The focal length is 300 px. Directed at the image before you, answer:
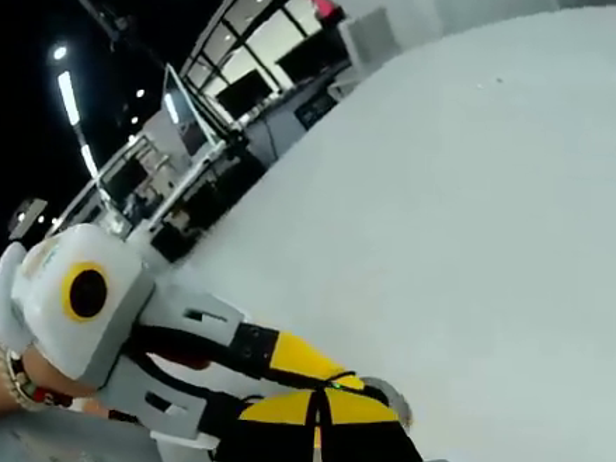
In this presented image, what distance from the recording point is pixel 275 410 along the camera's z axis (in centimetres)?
7.9

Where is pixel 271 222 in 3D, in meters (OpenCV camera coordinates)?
(-0.051, -0.012, 0.416)

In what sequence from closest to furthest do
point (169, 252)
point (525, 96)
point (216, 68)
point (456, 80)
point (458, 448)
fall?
point (458, 448), point (525, 96), point (456, 80), point (169, 252), point (216, 68)

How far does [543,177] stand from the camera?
0.171 meters

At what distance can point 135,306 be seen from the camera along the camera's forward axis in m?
0.135

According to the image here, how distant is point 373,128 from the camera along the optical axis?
455 millimetres

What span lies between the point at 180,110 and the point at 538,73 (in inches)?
29.86

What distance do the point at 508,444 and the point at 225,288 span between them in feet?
1.089

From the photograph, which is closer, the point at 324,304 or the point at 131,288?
the point at 131,288

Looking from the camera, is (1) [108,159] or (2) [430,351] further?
(1) [108,159]

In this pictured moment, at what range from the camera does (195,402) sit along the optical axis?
0.377 feet

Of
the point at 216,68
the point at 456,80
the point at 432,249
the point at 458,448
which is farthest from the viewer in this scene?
the point at 216,68

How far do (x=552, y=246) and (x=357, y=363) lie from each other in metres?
0.142

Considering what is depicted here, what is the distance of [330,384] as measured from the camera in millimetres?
127

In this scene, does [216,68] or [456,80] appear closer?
[456,80]

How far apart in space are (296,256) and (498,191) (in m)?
0.203

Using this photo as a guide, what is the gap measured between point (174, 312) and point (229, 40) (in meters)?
4.296

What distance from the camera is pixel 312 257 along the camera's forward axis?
287 mm

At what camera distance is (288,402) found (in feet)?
0.278

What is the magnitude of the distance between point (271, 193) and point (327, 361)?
1.367 feet

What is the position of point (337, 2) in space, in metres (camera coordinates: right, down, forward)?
(0.209, -1.790, 1.801)

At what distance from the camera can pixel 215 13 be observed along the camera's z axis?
9.903ft

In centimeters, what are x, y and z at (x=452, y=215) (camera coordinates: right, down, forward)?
(11.1, -1.3, 21.0)
